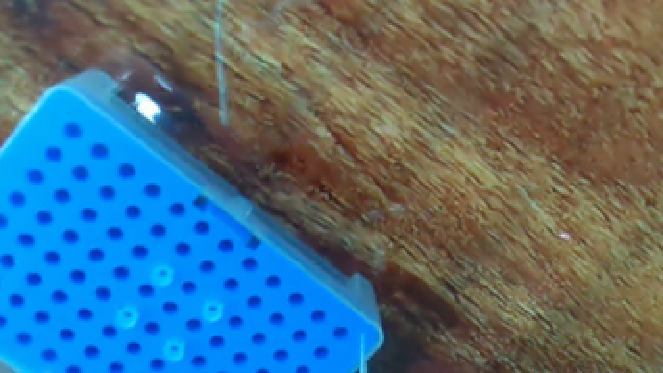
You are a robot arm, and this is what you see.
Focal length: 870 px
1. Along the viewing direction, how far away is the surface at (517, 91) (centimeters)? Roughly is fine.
28 centimeters.
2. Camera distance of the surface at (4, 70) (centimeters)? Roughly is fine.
28 centimeters.
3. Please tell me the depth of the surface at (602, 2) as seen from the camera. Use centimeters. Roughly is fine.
27 centimeters.
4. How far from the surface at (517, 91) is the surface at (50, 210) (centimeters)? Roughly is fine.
15 centimeters.
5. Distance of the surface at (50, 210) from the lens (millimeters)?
257 millimeters.
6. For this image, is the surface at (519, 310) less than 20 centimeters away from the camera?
Nope.
